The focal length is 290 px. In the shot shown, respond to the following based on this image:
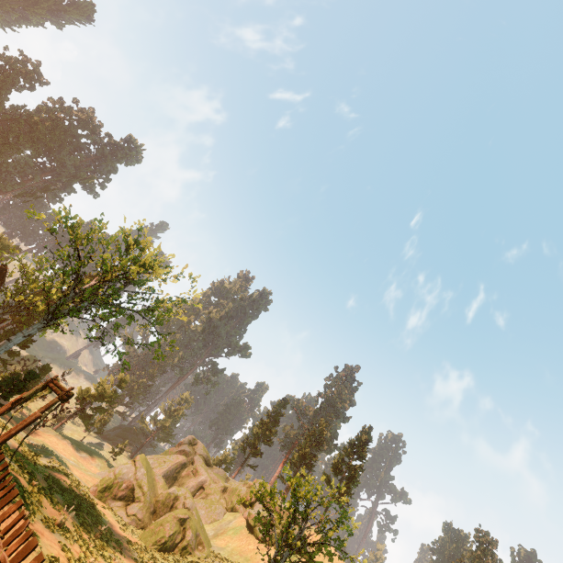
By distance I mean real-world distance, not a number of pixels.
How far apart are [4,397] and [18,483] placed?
27.2 ft

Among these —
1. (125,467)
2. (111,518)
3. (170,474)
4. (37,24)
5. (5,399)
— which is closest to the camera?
(5,399)

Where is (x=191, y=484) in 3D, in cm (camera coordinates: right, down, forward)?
(-1201, 2727, 3944)

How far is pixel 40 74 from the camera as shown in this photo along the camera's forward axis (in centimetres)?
6308

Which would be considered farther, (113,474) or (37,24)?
(37,24)

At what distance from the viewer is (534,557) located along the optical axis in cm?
7634

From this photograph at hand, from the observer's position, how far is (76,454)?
1599 inches

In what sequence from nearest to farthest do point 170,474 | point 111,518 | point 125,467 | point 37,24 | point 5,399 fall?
point 5,399 < point 111,518 < point 125,467 < point 170,474 < point 37,24

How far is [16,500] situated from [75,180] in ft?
260

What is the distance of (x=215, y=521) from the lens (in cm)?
3524

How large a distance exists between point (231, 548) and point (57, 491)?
68.4 feet

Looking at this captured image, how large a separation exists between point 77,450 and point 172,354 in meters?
36.2

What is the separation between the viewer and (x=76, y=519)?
18.0m

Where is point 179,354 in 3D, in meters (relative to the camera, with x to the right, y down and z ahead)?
(-26.45, 18.96, 76.97)

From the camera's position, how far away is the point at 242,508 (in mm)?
37037

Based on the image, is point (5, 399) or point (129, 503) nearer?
point (5, 399)

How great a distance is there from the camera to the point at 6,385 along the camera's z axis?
19262mm

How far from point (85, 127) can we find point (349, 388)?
293ft

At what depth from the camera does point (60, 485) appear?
21.3 meters

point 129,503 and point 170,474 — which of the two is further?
point 170,474

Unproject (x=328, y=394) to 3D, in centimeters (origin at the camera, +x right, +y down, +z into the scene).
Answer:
(1143, 2727, 7048)

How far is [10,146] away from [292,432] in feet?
271

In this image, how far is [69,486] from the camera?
78.8ft
